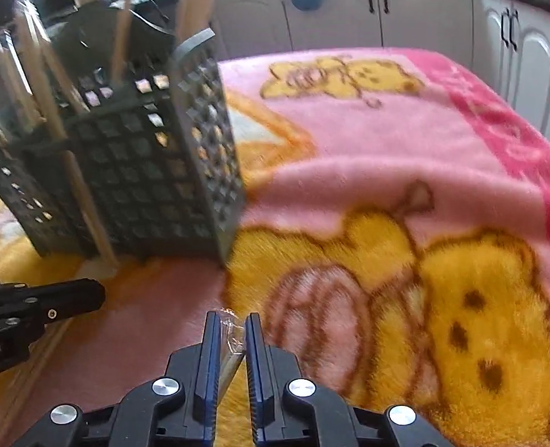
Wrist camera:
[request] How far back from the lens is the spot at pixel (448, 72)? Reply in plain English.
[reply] 0.396 metres, roughly.
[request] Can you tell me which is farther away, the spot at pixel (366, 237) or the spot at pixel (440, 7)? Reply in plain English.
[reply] The spot at pixel (440, 7) is further away.
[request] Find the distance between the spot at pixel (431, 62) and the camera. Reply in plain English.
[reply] It's roughly 0.437 metres from the lens.
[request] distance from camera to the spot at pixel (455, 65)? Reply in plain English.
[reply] It's 0.417 metres away.
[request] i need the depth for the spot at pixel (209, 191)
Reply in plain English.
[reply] Roughly 0.165 metres from the viewpoint.
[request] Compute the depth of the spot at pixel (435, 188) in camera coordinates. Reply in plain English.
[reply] Close to 0.203 metres.
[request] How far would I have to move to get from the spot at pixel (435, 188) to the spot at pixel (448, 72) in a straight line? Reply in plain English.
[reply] Looks like 0.314 metres.
